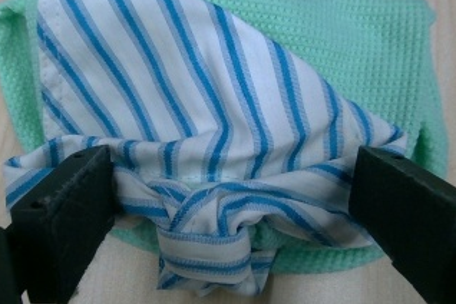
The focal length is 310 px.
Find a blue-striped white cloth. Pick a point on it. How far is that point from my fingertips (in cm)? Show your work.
Where the fingertips would meet: pixel (231, 164), depth ≈ 11.4 cm
Blue-striped white cloth: pixel (233, 134), depth ≈ 9.2 cm
Forward = object depth − fingertip depth = 9.2 − 11.4 = -2.2 cm
Right of the fingertips ≈ -0.1 cm
Down from the fingertips ≈ -1.0 cm
Total distance = √(forward² + right² + down²) = √((-2.2)² + (-0.1)² + (-1.0)²) = 2.4 cm
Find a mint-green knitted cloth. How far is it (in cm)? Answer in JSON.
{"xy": [356, 30], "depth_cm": 11.7}
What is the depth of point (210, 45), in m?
0.09
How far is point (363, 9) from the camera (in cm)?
11.8
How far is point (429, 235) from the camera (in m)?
0.07
